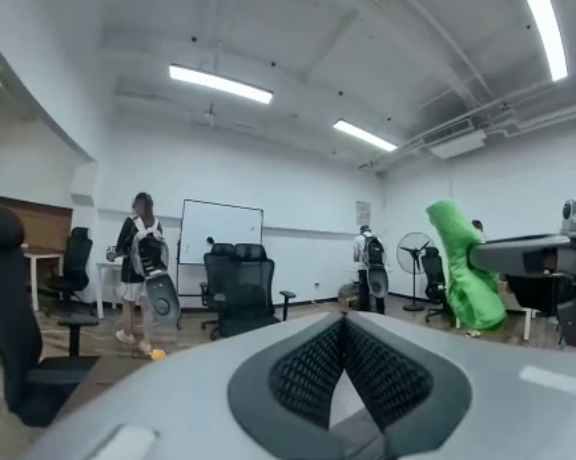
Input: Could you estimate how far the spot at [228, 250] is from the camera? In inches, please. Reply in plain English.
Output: Measured from the camera, the spot at [228, 250] is 110.0 inches away.
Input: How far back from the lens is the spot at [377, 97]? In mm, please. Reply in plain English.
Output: The depth of the spot at [377, 97] is 2464 millimetres.
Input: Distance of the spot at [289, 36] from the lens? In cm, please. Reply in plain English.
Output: The z-distance from the camera to the spot at [289, 36] is 174.6 centimetres.
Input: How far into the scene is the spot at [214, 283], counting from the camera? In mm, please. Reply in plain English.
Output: From the lens, the spot at [214, 283] is about 2525 millimetres away.
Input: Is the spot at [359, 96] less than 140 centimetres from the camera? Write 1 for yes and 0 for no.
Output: 0
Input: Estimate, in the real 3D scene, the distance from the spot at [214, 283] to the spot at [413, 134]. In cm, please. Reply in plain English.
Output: The Euclidean distance from the spot at [214, 283] to the spot at [413, 134] measures 422.1 centimetres.
